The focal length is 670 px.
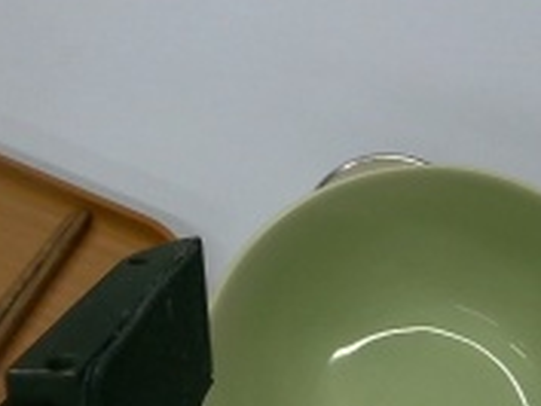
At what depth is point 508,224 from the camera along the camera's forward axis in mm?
185

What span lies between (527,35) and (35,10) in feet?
0.78

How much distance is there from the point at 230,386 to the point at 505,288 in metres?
0.09

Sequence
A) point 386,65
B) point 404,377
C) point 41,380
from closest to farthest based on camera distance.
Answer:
point 41,380
point 404,377
point 386,65

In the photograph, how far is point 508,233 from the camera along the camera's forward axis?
187 millimetres

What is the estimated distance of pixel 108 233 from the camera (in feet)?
0.87

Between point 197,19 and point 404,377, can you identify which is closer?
point 404,377

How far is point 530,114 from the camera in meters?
0.28

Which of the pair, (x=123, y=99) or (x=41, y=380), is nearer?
(x=41, y=380)

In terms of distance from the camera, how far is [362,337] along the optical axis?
21.2 cm

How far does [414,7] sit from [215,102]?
10.8 cm

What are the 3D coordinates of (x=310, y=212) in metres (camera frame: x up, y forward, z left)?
(-0.003, 0.186, -0.012)

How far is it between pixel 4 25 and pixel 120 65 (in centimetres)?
6.6

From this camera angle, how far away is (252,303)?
18.4 cm

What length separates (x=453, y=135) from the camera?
10.85 inches

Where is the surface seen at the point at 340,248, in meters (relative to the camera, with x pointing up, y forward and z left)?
(-0.014, 0.196, -0.021)

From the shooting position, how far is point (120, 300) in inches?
3.16
